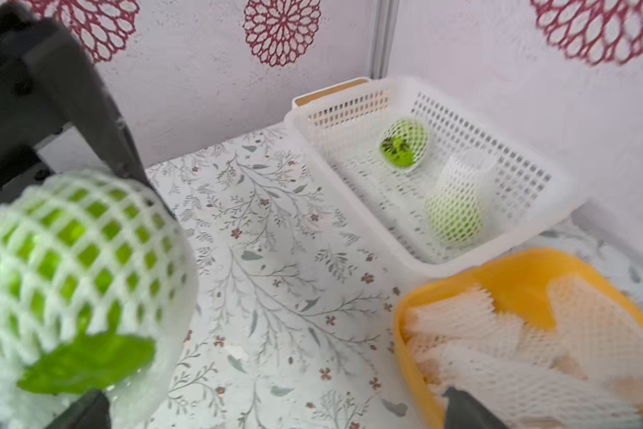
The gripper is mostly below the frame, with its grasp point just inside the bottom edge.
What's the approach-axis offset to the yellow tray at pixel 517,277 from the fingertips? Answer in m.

~0.288 metres

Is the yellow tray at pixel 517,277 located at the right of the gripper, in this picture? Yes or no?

yes

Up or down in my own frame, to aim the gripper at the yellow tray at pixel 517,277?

down

